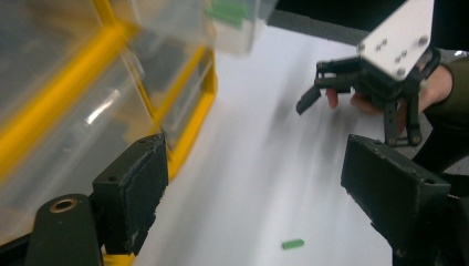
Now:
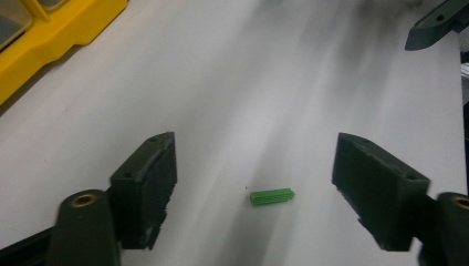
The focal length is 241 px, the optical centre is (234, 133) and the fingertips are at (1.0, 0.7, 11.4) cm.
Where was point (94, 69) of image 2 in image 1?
[191, 179]
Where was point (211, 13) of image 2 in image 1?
[247, 133]
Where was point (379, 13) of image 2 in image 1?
[344, 122]
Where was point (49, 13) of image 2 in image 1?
[172, 156]
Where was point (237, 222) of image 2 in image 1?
[277, 259]
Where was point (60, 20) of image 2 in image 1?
[176, 159]
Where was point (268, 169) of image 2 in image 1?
[289, 229]
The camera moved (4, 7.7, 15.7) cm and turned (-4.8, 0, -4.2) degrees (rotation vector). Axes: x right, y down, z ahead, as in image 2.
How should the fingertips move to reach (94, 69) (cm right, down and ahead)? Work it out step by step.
In image 1: (191, 179)
Lens distortion: small
Without the rotation = (191, 179) rotated by (4.8, 0, 4.2) degrees = (189, 155)
Parallax in x = 189 - 94 = 95 px
Pixels from centre = 189 - 234 = -45 px
Depth = (focal length * move right - pixels from centre * move ahead) / parallax = (241 * 4 - (-45) * 15.7) / 95 = (964 - (-706.5)) / 95 = 1670.5 / 95 = 17.6 cm
Right of the camera = (x - centre x) * depth / focal length = (94 - 234) * 17.6 / 241 = -10.2 cm
Down from the camera = (y - centre y) * depth / focal length = (69 - 133) * 17.6 / 241 = -4.7 cm
Offset = (right, down, depth) - fingertips = (-10.2, -4.7, 17.6) - (1.0, 0.7, 11.4) = (-11.2, -5.4, 6.2) cm
Would closing now pinch that exact spot? no
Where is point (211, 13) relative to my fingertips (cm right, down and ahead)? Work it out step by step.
In image 1: (247, 133)
Lens distortion: small
Without the rotation = (247, 133) rotated by (4.8, 0, 4.2) degrees = (248, 114)
Parallax in y = 114 - 13 = 101 px
Pixels from centre = 114 - 133 = -19 px
Depth = (focal length * move down - pixels from centre * move ahead) / parallax = (241 * 7.7 - (-19) * 15.7) / 101 = (1855.7 - (-298.3)) / 101 = 2154 / 101 = 21.3 cm
Right of the camera = (x - centre x) * depth / focal length = (211 - 234) * 21.3 / 241 = -2.0 cm
Down from the camera = (y - centre y) * depth / focal length = (13 - 133) * 21.3 / 241 = -10.6 cm
Offset = (right, down, depth) - fingertips = (-2.0, -10.6, 21.3) - (1.0, 0.7, 11.4) = (-3.0, -11.3, 9.9) cm
Would closing now pinch that exact spot? no
